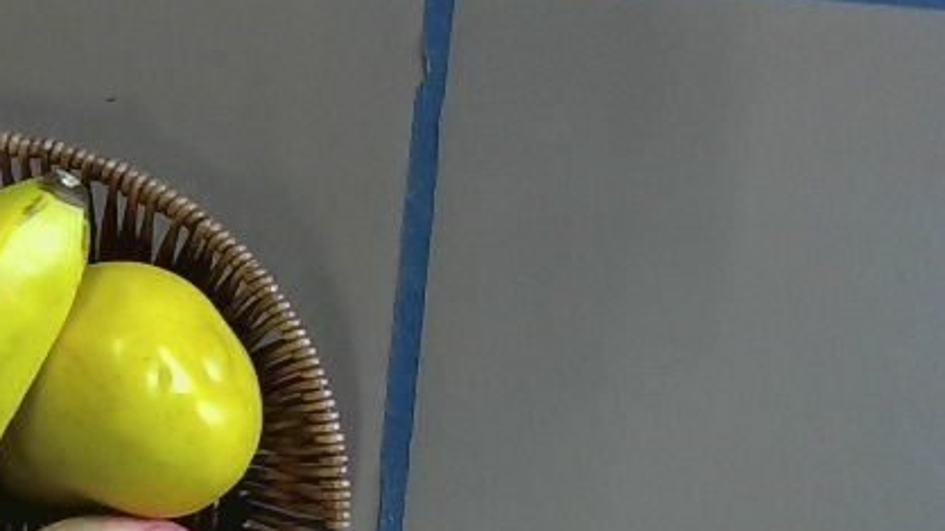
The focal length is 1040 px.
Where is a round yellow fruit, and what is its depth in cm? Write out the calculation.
Position in the image: (134, 387)
Endpoints: (100, 506), (203, 294)
Size in pixels = √((203 − 100)² + (506 − 294)²) = 236 px
Physical size ≈ 6.8 cm
Depth = focal length × physical size ÷ size in pixels = 1040 × 6.8 ÷ 236 = 30.0 cm
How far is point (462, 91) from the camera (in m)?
0.360
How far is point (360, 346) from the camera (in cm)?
36.3
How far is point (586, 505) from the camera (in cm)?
36.3
